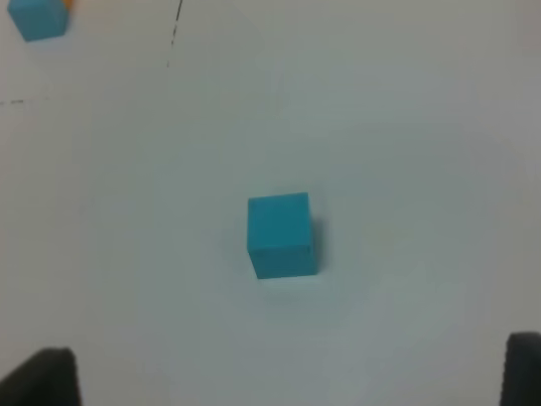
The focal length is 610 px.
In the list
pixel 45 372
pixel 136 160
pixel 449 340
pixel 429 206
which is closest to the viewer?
pixel 45 372

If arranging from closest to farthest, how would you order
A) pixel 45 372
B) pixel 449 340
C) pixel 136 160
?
1. pixel 45 372
2. pixel 449 340
3. pixel 136 160

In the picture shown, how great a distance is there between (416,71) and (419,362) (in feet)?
0.83

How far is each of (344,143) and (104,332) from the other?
0.741ft

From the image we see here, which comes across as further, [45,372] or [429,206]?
[429,206]

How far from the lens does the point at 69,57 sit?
23.37 inches

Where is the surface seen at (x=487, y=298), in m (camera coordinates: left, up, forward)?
(-0.135, -0.060, 0.386)

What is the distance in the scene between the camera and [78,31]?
0.62 meters

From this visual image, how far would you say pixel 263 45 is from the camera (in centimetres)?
56.5

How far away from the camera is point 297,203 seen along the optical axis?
0.40 m

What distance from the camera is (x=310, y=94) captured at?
518 millimetres

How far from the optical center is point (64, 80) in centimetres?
57.4

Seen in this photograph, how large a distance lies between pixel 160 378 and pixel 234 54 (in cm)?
30.6

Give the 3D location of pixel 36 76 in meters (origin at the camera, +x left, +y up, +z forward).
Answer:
(0.219, 0.119, 0.582)

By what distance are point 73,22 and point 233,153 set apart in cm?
26.1

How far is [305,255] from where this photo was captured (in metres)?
0.39

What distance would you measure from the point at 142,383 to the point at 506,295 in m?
0.23

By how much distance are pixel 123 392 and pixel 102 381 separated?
17 mm

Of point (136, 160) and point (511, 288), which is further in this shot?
point (136, 160)

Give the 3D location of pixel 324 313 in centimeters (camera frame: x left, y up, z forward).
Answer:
(-3.5, -7.2, 39.6)

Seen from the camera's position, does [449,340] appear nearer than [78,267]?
Yes

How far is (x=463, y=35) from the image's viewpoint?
1.747ft

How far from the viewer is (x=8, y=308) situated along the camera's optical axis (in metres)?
0.43
